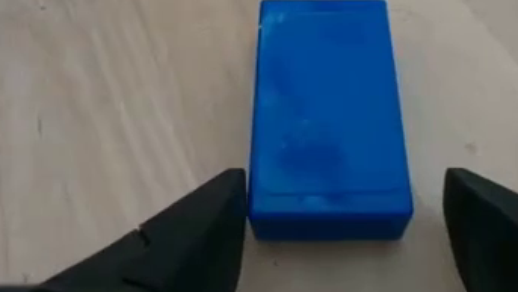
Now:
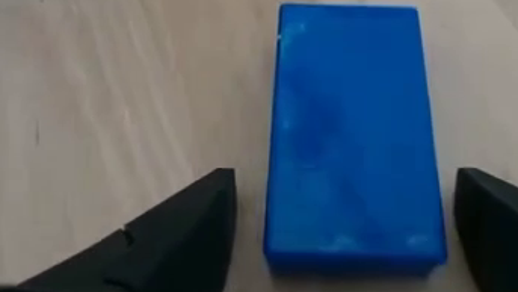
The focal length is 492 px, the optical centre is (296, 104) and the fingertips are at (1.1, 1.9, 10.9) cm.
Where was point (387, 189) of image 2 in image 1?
[359, 157]
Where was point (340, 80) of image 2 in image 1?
[316, 66]
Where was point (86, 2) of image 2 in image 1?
[84, 9]
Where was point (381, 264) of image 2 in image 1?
[356, 222]
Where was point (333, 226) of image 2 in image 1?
[310, 188]
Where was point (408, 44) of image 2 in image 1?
[377, 34]
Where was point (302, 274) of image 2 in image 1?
[286, 240]
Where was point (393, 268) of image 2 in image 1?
[368, 228]
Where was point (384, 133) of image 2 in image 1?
[356, 111]
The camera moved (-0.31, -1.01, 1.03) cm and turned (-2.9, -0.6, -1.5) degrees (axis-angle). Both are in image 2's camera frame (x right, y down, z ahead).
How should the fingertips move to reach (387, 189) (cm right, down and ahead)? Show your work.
Match in image 1: (359, 157)
Lens distortion: small
Corrected for the turn = (359, 157) rotated by (2.9, 0.6, 1.5) degrees = (363, 134)
Parallax in y = 134 − 189 = -55 px
Pixels from centre = 134 − 104 = 30 px
Depth = (focal length × move down − pixels from centre × move ahead) / parallax = (492 × (-1.01) − 30 × 1.03) / (-55) = (-496.92 − 30.9) / (-55) = -527.82 / (-55) = 9.6 cm
Right of the camera = (x − centre x) × depth / focal length = (387 − 296) × 9.6 / 492 = 1.8 cm
Down from the camera = (y − centre y) × depth / focal length = (189 − 104) × 9.6 / 492 = 1.7 cm
From the fingertips = (right, down, depth) − fingertips = (1.8, 1.7, 9.6) − (1.1, 1.9, 10.9) = (0.7, -0.2, -1.3) cm
Between the fingers? yes
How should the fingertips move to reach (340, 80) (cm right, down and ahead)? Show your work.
Match in image 1: (316, 66)
Lens distortion: small
Corrected for the turn = (316, 66) rotated by (2.9, 0.6, 1.5) degrees = (323, 41)
Parallax in y = 41 − 80 = -39 px
Pixels from centre = 41 − 104 = -63 px
Depth = (focal length × move down − pixels from centre × move ahead) / parallax = (492 × (-1.01) − (-63) × 1.03) / (-39) = (-496.92 − (-64.89)) / (-39) = -432.03 / (-39) = 11.1 cm
Right of the camera = (x − centre x) × depth / focal length = (340 − 296) × 11.1 / 492 = 1.0 cm
Down from the camera = (y − centre y) × depth / focal length = (80 − 104) × 11.1 / 492 = -0.5 cm
From the fingertips = (right, down, depth) − fingertips = (1.0, -0.5, 11.1) − (1.1, 1.9, 10.9) = (-0.1, -2.4, 0.2) cm
Between the fingers? no
